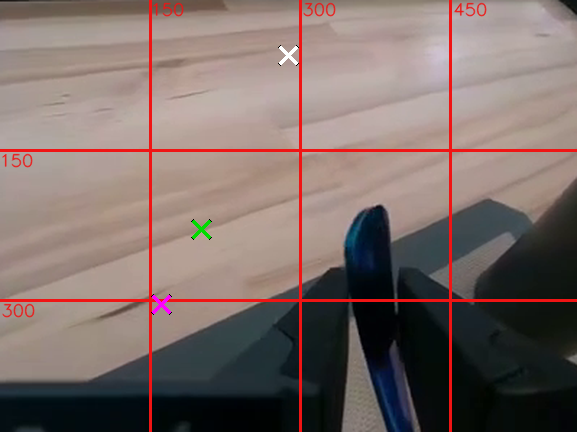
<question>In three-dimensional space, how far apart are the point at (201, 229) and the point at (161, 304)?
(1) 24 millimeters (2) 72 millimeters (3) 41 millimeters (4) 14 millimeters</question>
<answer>3</answer>
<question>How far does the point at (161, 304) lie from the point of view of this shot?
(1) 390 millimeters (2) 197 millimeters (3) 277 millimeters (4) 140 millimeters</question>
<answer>2</answer>
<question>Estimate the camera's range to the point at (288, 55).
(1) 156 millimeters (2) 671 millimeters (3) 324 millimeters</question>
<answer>3</answer>
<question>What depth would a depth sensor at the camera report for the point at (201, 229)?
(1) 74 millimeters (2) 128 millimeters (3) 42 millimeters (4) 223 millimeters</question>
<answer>4</answer>
